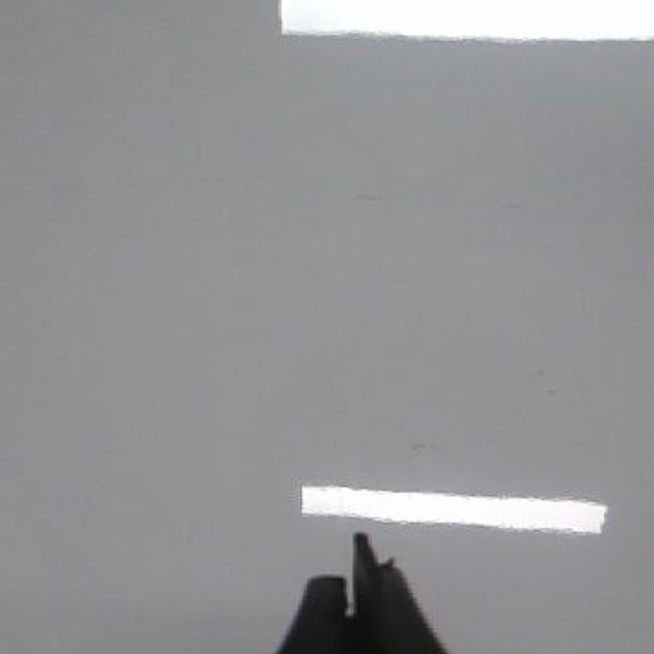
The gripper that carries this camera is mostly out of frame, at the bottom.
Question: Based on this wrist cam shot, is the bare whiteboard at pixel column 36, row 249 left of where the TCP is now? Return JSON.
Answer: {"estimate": true}

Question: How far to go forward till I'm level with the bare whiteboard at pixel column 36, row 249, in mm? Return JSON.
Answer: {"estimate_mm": 261}

